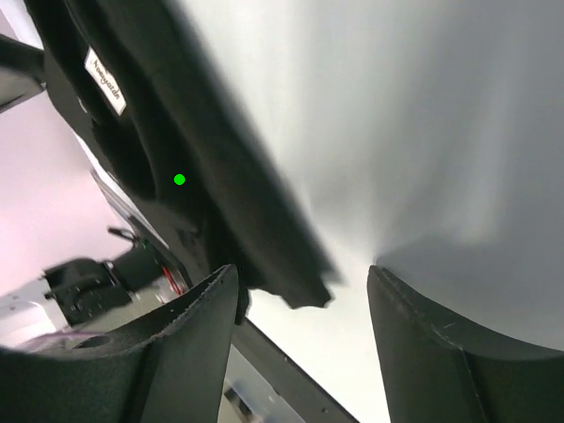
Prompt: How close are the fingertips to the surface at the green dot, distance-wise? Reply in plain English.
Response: The distance from the fingertips to the surface at the green dot is 97 mm.

